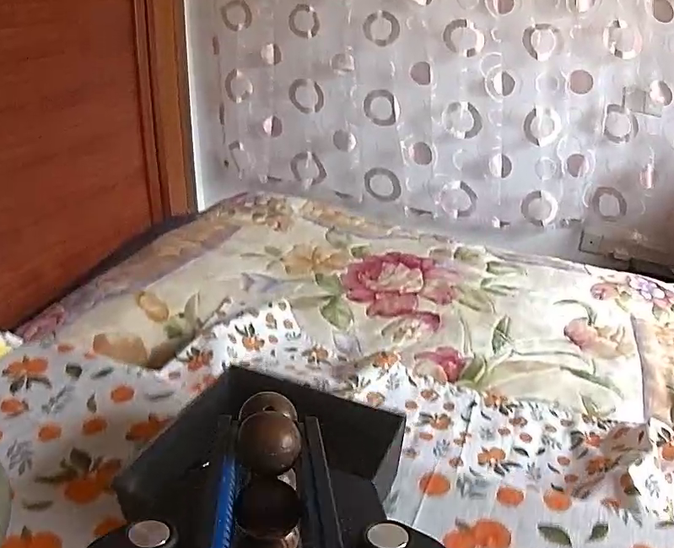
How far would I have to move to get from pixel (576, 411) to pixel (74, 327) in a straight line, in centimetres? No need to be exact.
Approximately 87cm.
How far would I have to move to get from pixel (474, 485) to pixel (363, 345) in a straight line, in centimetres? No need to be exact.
Approximately 64cm.
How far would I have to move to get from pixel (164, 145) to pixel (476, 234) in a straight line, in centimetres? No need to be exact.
Approximately 129cm.
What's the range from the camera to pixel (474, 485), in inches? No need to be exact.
13in, roughly.
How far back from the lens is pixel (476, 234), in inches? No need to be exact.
It's 83in away.
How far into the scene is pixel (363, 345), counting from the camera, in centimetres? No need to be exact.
Approximately 96cm.
